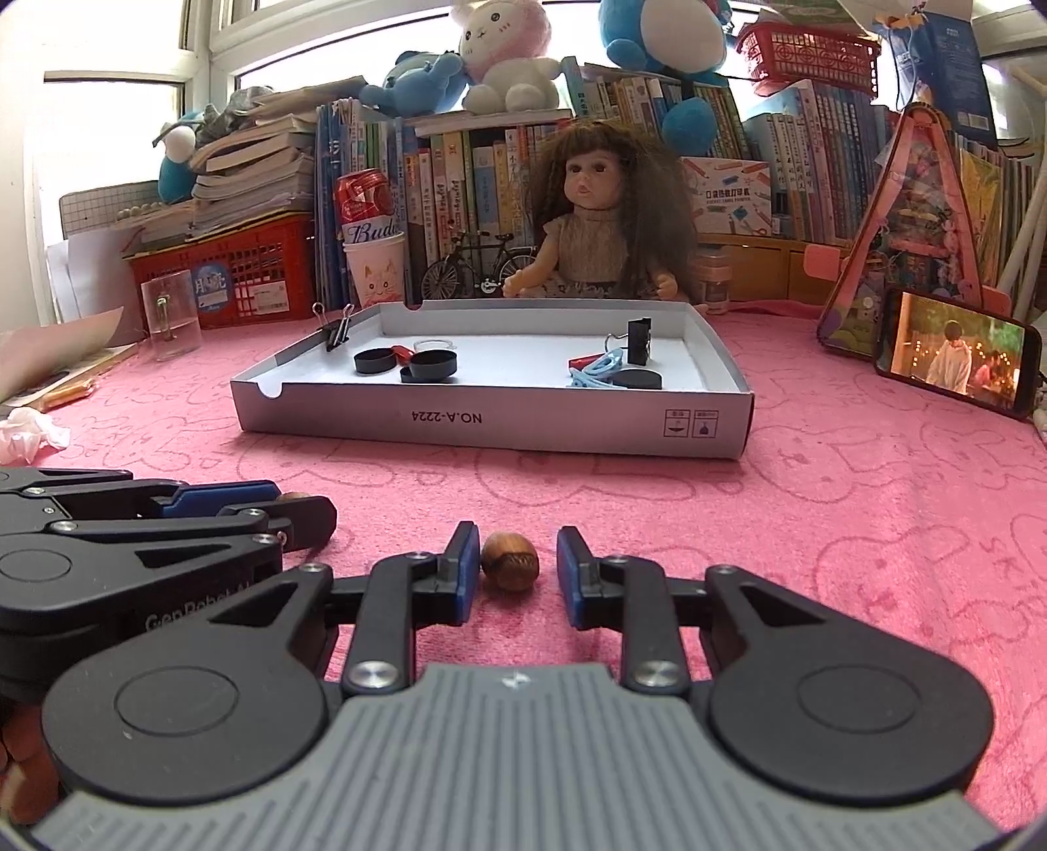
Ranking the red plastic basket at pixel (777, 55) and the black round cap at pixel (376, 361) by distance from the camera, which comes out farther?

red plastic basket

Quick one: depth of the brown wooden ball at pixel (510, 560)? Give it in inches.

5.7

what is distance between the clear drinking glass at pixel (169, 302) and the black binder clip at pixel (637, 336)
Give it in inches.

20.9

